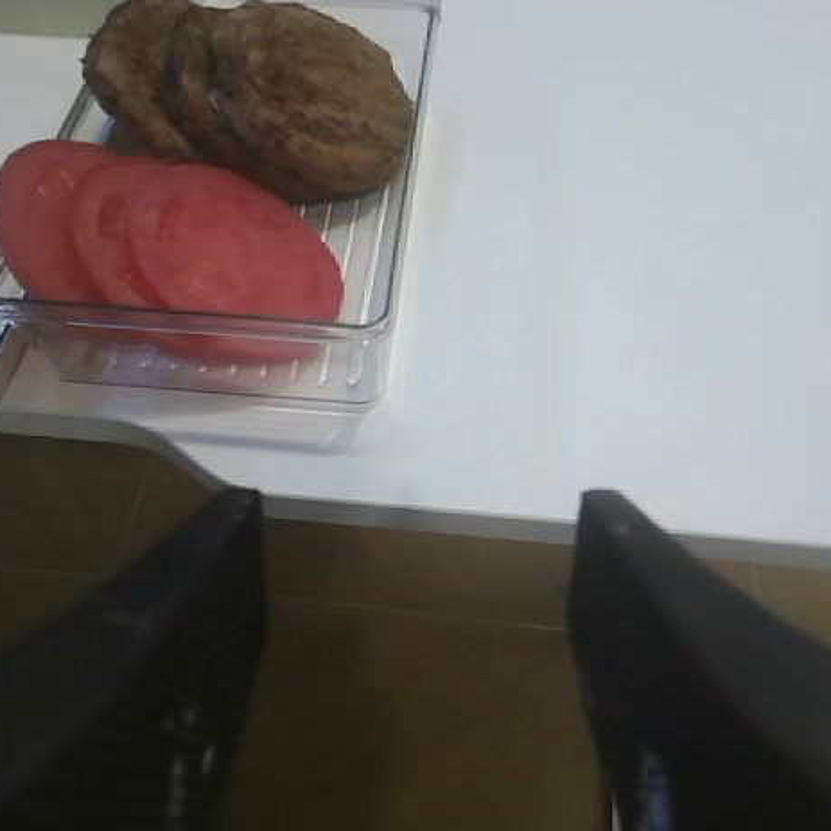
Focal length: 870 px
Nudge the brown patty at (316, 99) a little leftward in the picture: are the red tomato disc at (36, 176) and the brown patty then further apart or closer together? closer together
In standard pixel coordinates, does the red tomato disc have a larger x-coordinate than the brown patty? no
